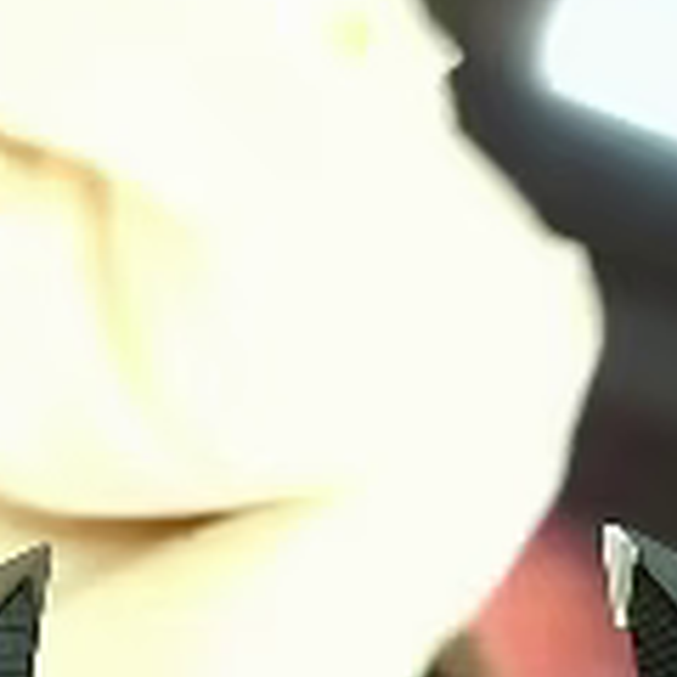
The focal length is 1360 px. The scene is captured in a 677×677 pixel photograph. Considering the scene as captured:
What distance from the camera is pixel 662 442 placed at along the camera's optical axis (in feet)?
1.069

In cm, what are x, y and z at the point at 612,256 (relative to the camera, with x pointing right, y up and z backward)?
(6.4, 1.9, -31.8)

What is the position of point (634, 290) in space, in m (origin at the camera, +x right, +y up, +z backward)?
(0.070, 0.011, -0.320)

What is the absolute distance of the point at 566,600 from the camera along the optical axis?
1.075 ft

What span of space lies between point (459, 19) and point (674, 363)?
3.75 inches

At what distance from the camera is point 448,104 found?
0.309 m

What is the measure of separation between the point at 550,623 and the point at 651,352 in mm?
70

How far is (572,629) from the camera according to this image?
329 millimetres

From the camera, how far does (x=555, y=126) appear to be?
1.026ft

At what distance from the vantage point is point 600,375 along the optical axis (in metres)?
0.322

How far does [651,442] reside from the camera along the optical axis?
32.5cm

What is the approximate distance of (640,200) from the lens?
317 millimetres

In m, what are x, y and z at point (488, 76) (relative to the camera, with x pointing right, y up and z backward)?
(0.034, 0.059, -0.310)

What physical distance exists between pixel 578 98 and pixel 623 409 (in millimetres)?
74

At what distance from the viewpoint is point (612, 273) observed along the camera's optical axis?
0.319m
